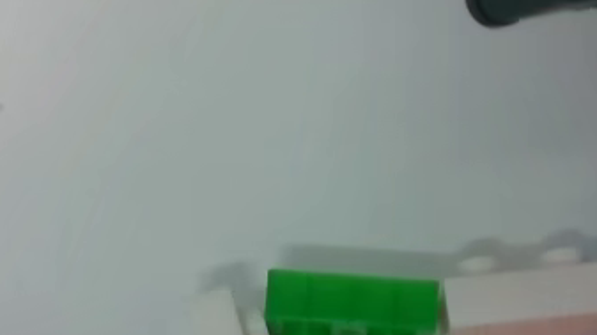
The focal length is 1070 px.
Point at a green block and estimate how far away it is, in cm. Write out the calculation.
Pixel: (312, 311)
Endpoints: (267, 311), (438, 323)
Size in the image = sqrt((438 - 267)**2 + (323 - 311)**2) = 171 px
Real size ~ 3.1 cm
Depth = focal length * real size / size in the image = 1070 * 3.1 / 171 = 19.4 cm
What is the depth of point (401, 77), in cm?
22.4
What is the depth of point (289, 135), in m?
0.222
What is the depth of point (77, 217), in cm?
21.9
